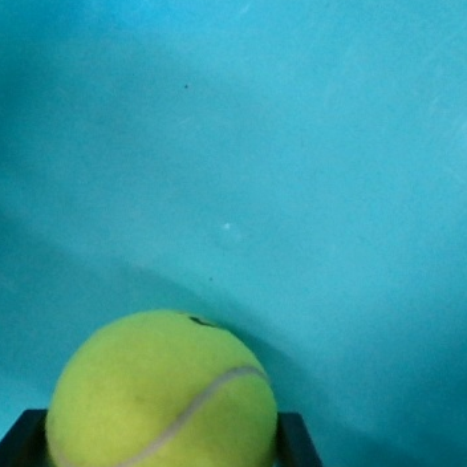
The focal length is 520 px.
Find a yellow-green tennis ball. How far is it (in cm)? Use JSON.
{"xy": [162, 417], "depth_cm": 13.1}
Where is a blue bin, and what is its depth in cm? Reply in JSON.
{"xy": [336, 142], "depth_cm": 15.7}
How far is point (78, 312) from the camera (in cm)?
18.6
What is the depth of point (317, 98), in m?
0.155
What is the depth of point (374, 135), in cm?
15.4
